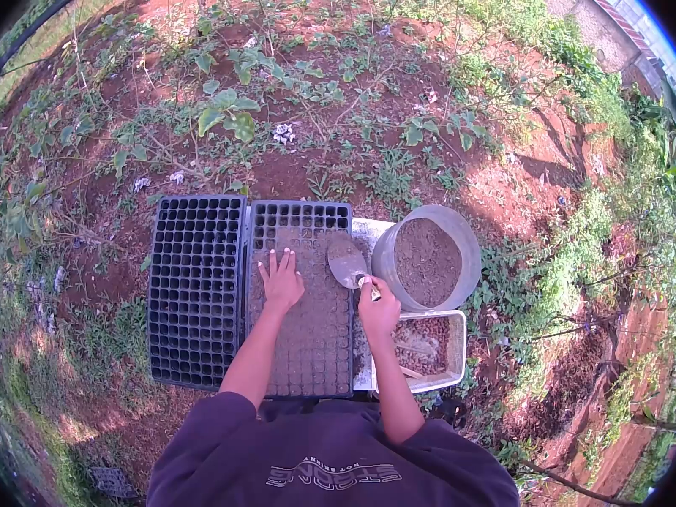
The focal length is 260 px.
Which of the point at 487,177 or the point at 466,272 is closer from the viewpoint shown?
the point at 466,272

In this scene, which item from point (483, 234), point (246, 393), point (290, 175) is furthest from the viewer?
point (483, 234)

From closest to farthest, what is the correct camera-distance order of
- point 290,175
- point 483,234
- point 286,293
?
point 286,293, point 290,175, point 483,234

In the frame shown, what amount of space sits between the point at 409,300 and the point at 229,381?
424mm

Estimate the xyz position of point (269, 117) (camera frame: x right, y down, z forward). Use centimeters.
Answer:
(-49.4, -98.7, 164.8)

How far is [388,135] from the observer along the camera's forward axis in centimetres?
171.6

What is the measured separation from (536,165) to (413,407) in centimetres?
295.6

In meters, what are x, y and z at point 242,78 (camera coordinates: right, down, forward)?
(-0.315, -0.589, 0.682)

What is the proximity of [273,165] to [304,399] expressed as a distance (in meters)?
1.33

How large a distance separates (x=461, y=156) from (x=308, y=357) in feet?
6.17

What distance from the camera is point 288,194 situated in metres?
1.44

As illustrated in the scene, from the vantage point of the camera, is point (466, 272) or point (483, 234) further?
point (483, 234)

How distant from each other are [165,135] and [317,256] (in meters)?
1.74

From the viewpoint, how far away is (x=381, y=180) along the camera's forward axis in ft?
5.02

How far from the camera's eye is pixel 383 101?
6.136 feet

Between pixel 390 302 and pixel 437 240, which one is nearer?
pixel 390 302

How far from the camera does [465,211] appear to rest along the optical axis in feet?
5.57

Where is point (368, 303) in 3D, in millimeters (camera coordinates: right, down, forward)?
(58, 95, 481)

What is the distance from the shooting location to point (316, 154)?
153.1cm

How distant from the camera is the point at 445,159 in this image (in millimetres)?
1726

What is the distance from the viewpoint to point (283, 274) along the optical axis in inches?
22.94

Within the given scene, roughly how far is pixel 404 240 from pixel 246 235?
0.42m

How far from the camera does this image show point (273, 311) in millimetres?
481
